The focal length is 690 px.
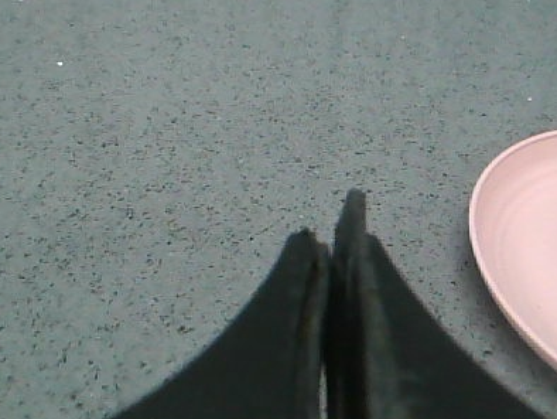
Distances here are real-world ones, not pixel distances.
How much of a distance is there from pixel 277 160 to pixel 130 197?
0.277ft

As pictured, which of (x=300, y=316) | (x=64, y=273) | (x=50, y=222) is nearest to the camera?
(x=300, y=316)

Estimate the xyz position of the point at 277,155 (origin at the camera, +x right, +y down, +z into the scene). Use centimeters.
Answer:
(-0.1, -3.2, 41.0)

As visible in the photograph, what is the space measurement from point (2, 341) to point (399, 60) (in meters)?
0.313

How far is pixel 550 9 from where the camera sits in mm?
555

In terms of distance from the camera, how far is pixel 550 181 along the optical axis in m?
0.384

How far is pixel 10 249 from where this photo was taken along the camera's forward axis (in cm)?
35.6

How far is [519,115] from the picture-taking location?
0.443 m

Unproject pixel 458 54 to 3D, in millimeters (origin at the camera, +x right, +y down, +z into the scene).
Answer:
(134, -114, 499)

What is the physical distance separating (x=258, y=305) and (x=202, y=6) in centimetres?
48.4

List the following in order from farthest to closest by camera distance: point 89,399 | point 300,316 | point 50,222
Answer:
point 50,222
point 89,399
point 300,316

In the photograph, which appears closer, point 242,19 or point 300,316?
point 300,316

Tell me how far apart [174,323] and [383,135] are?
0.586ft

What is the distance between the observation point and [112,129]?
16.80 inches

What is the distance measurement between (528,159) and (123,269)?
222 mm

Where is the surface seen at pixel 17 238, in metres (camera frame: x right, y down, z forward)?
(-0.128, 0.013, 0.362)

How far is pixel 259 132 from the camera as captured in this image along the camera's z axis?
1.397 ft

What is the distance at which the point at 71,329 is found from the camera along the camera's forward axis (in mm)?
323

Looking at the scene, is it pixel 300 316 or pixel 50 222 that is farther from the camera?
pixel 50 222

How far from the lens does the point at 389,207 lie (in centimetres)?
37.8

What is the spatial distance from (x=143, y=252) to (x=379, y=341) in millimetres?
281

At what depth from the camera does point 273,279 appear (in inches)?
4.12

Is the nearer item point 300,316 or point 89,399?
point 300,316
